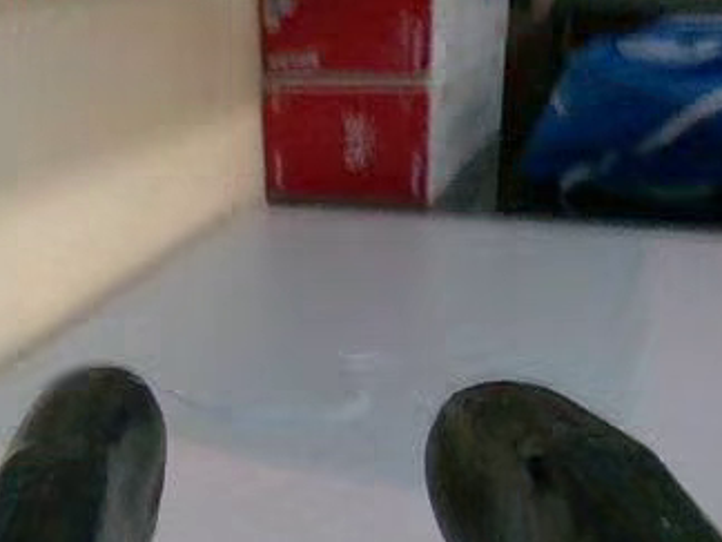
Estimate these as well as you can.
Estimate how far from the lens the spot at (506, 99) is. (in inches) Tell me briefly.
The spot at (506, 99) lies at roughly 39.0 inches from the camera.
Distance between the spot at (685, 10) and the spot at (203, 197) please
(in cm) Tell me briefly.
The distance from the spot at (685, 10) to the spot at (203, 197) is 63.4 centimeters.
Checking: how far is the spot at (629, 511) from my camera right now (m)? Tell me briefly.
Looking through the camera, the spot at (629, 511) is about 0.071 meters away.
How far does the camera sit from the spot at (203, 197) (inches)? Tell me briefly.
The spot at (203, 197) lies at roughly 29.2 inches from the camera.
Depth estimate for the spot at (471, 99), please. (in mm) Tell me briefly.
From where the picture was taken, the spot at (471, 99) is about 885 millimeters away.
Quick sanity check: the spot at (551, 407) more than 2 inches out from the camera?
Yes.
